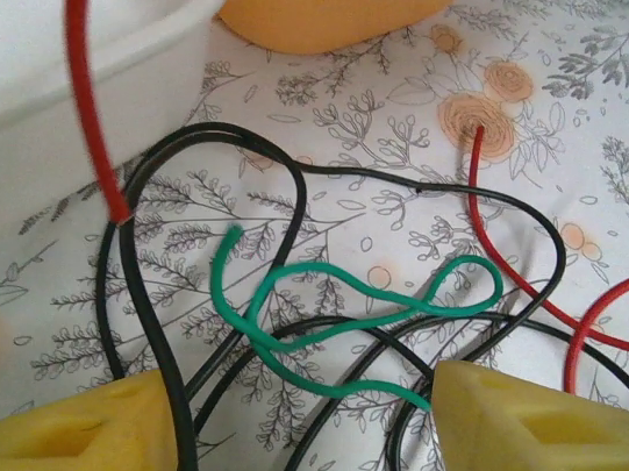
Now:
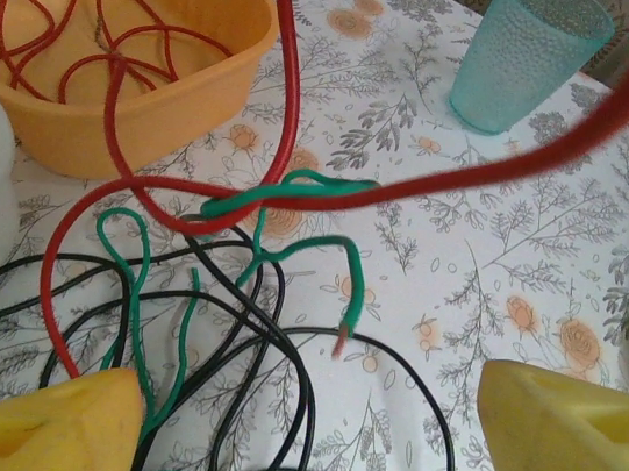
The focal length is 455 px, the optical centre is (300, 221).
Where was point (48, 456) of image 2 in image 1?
on the gripper
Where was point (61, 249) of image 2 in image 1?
[238, 124]
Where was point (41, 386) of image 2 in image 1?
[212, 272]
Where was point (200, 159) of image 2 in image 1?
[397, 55]
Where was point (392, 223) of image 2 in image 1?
[622, 171]
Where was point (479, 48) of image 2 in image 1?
out of view
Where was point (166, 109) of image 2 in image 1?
out of view
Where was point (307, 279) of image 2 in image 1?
[519, 216]
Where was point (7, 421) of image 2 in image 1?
on the gripper
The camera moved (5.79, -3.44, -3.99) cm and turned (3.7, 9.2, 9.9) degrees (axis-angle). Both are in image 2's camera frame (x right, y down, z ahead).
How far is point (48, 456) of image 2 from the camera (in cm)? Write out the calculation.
Match in image 1: it moves with the camera, so can't triangulate
Depth ≈ 6.1 cm
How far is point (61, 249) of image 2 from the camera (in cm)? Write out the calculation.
Match in image 1: (238, 124)
Lens distortion: small
Without the rotation = (238, 124) rotated by (-3.7, -9.2, -9.9) degrees = (149, 170)
Disparity in x = 149 - 61 = 88 px
Pixels from centre = 149 - 300 = -151 px
Depth = (focal length × move right - pixels from centre × move ahead) / disparity = (455 × 5.79 - (-151) × (-3.99)) / 88 = (2634.45 - 602.49) / 88 = 2031.96 / 88 = 23.1 cm
